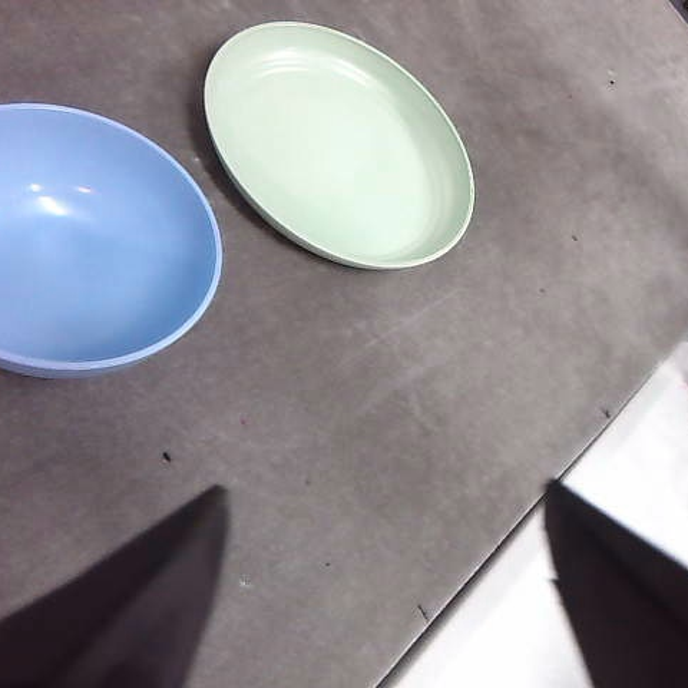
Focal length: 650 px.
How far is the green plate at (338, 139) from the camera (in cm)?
42.6
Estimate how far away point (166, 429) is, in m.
0.329
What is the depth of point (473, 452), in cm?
41.6
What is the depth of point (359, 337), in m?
0.410
